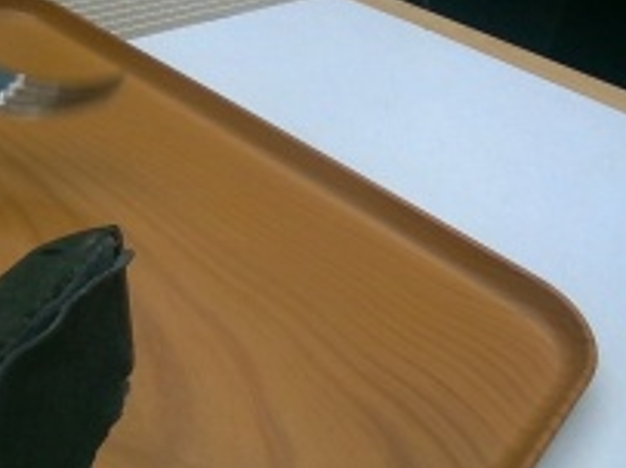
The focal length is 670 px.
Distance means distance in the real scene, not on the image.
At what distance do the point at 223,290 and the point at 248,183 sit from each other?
0.069 meters

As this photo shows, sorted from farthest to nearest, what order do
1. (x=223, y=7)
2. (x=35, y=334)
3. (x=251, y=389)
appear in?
(x=223, y=7) > (x=251, y=389) > (x=35, y=334)

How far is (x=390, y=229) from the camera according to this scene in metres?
0.274

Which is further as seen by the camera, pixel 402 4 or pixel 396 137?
pixel 402 4

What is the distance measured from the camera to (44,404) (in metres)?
0.071

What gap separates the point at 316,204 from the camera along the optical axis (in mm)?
282

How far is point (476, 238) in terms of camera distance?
28.8cm

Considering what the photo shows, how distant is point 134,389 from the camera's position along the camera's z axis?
0.196 meters

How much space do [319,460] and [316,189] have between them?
5.22 inches

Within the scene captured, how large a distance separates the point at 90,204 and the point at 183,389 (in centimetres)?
9.7

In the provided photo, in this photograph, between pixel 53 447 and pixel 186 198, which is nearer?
pixel 53 447

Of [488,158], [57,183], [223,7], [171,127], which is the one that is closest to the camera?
[57,183]

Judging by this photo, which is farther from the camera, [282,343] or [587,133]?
[587,133]

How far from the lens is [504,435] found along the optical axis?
0.201m

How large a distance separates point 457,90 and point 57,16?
0.239 m

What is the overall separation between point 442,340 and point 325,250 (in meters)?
0.058

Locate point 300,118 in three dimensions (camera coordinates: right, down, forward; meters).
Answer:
(-0.006, -0.061, 0.352)

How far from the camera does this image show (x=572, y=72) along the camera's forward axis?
48.5cm

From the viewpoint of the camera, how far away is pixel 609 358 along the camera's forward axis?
24.0 cm

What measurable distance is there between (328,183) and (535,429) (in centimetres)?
13.6

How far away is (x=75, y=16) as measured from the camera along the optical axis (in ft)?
1.246

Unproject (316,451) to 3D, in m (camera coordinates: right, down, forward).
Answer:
(0.001, 0.060, 0.188)

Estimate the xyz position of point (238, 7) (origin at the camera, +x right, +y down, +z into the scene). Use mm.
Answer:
(-51, -160, 469)
